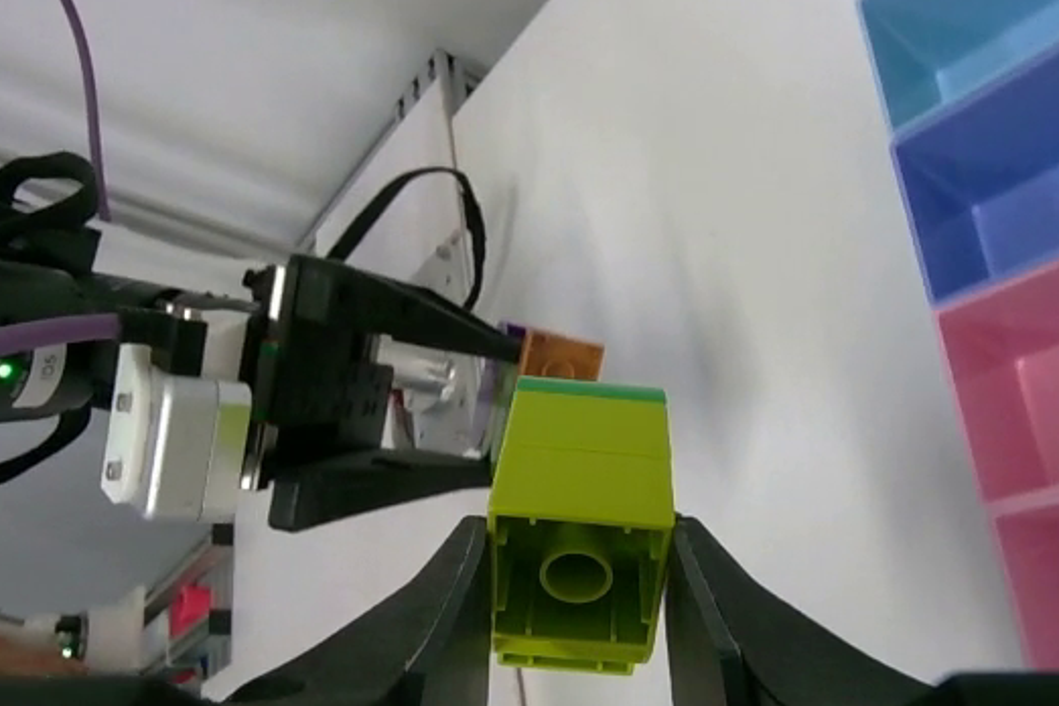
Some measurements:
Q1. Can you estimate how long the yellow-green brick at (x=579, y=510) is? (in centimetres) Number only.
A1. 5.5

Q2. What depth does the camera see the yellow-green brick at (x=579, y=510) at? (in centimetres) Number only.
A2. 13.5

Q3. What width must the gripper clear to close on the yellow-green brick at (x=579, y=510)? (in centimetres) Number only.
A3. 3.1

